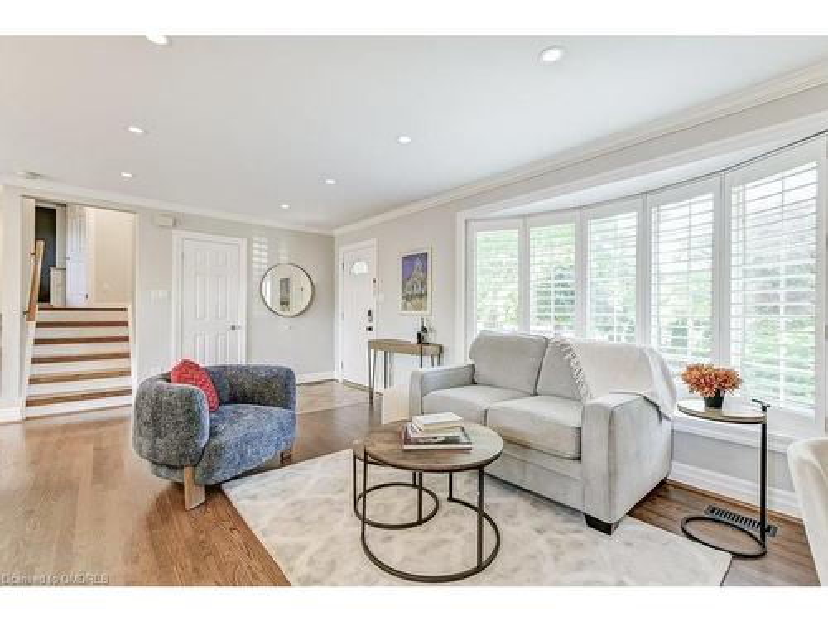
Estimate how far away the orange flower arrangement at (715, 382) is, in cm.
190.0
